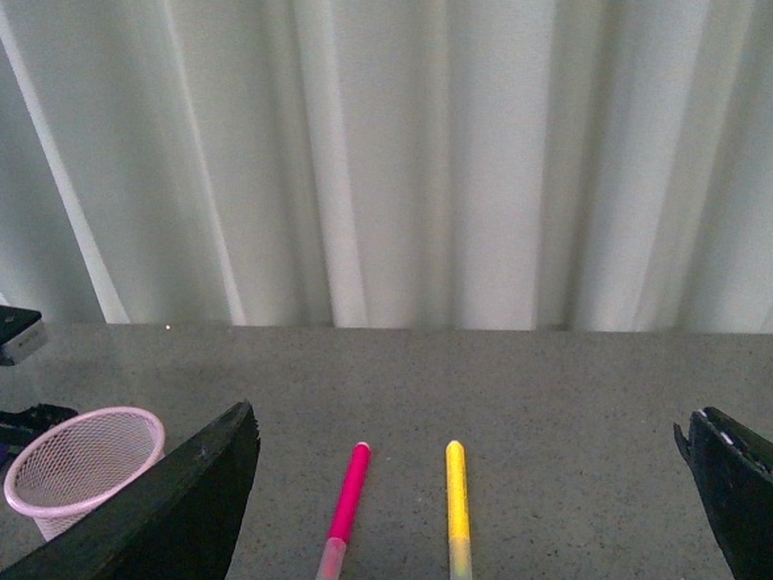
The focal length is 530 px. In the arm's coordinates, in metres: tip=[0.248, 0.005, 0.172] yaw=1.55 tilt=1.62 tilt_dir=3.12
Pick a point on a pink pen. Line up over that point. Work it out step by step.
Pink pen: pixel (355, 478)
Spot straight below the gripper: below the picture
Error right in the picture ≈ -0.071 m
Error up in the picture ≈ 0.238 m
Picture right, in the arm's axes = (cos(yaw), sin(yaw)) = (cos(1.55), sin(1.55)) = (0.021, 1.000)
Picture up, in the arm's axes = (-sin(yaw), cos(yaw)) = (-1.000, 0.021)
Move = error right · picture right + error up · picture up = -0.071 · (0.021, 1.000) + 0.238 · (-1.000, 0.021) = (-0.239, -0.066) m
Target = tip + move = (0.248, 0.005) + (-0.239, -0.066) = (0.009, -0.061) m
Distance to move = √((-0.239)² + (-0.066)²) = 0.248 m
Lined up before moving (within 0.02 m)? 0.248 ≥ 0.02, so no
